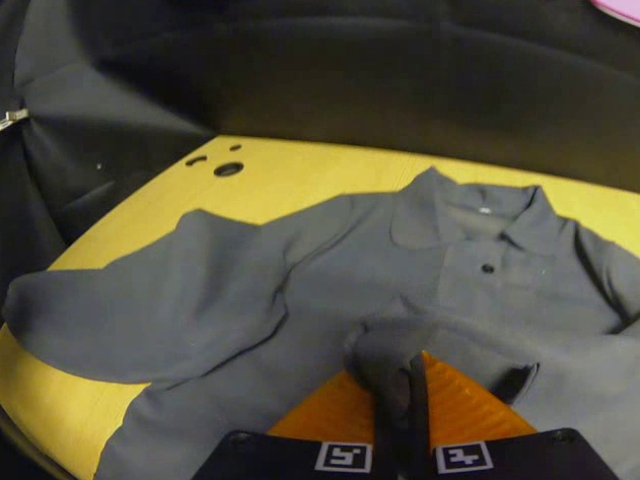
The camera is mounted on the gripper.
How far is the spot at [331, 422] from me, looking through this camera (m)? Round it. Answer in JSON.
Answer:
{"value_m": 0.09}
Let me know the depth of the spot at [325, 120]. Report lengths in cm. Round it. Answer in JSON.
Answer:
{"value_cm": 51}
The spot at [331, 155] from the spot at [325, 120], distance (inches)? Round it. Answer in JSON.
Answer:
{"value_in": 3}
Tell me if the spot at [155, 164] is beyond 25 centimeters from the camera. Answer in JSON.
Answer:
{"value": true}
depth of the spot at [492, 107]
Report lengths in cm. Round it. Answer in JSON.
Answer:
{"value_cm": 37}
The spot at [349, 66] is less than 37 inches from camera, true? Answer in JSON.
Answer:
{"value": true}
